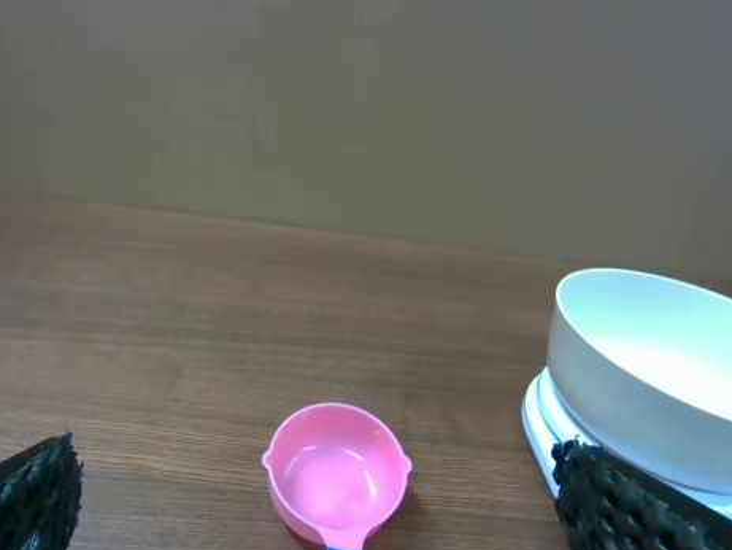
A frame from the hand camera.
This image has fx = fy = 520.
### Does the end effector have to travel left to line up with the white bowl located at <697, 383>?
no

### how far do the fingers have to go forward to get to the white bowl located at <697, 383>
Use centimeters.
22.5 centimeters

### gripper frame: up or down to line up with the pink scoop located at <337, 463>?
down

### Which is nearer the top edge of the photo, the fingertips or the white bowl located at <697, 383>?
the white bowl located at <697, 383>

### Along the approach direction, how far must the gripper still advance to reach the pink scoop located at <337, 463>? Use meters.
0.154 meters

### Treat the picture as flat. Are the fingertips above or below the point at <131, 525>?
above

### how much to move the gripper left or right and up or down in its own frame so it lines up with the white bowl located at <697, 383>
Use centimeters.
right by 26.1 centimeters, down by 14.9 centimeters

